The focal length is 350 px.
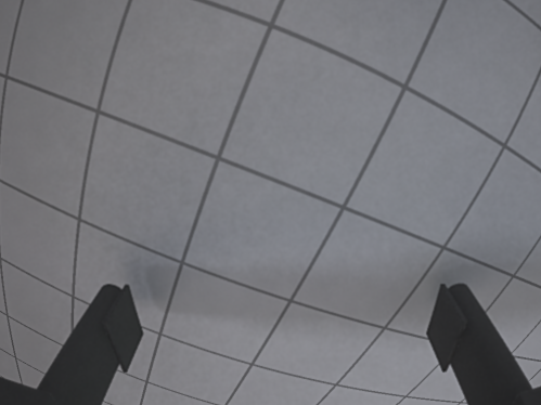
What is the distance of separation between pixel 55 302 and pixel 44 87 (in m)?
0.093

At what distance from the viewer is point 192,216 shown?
0.360 ft

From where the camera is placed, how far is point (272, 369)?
140 millimetres

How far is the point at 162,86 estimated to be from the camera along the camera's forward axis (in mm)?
93

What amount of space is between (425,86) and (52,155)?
0.119 meters

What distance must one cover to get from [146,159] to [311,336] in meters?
0.089

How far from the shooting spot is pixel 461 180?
10.1 centimetres

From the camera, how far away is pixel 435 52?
85 millimetres

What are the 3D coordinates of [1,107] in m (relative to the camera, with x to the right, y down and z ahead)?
(-0.095, -0.032, 0.096)

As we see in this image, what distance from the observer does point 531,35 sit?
0.079 meters

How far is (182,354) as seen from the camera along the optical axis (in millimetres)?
139

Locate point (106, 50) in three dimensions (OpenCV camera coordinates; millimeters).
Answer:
(-48, -44, 88)

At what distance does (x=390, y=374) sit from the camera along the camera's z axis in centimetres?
14.1

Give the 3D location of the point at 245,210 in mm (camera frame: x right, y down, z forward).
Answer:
(-8, 2, 108)

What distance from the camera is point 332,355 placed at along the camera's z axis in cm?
13.5

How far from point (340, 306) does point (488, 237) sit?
0.060 meters
